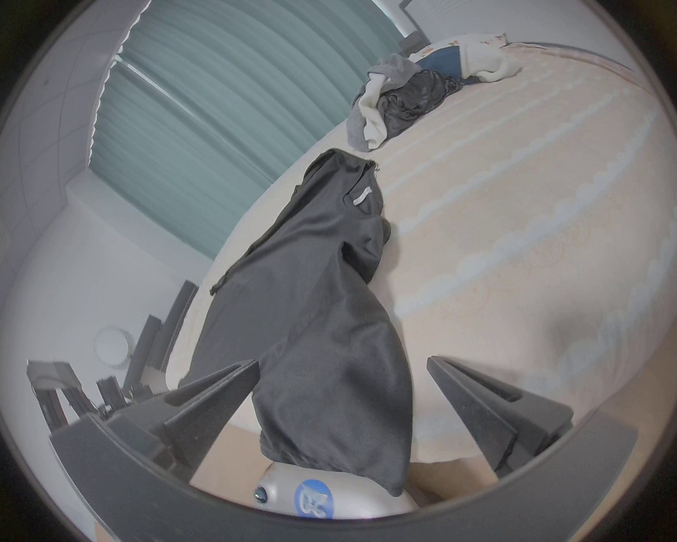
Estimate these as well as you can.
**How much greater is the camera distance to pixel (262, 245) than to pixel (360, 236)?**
about 24.4 centimeters

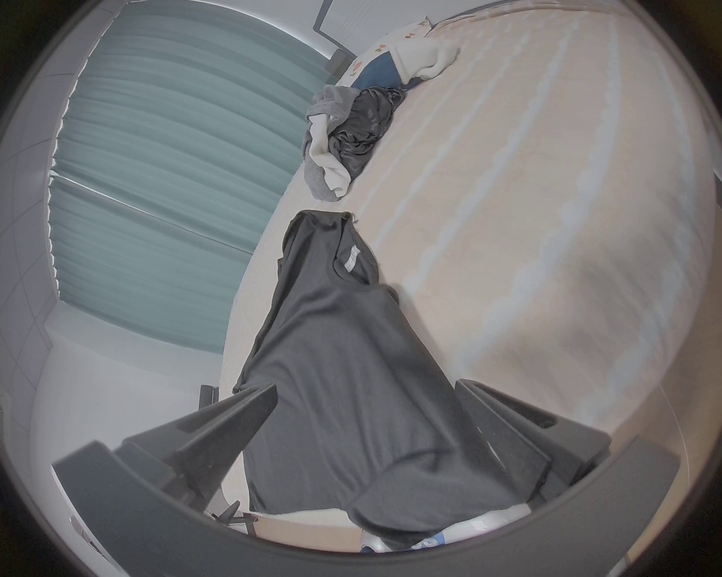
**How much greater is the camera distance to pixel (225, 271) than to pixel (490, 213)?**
about 151.5 centimeters

